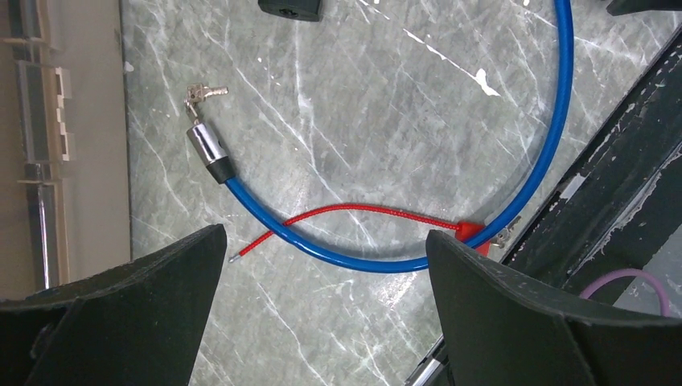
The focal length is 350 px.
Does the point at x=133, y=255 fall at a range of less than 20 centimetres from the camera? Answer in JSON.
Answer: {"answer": false}
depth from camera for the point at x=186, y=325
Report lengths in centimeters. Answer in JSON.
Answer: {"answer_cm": 11.2}
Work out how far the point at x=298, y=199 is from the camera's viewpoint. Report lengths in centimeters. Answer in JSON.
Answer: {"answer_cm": 36.6}
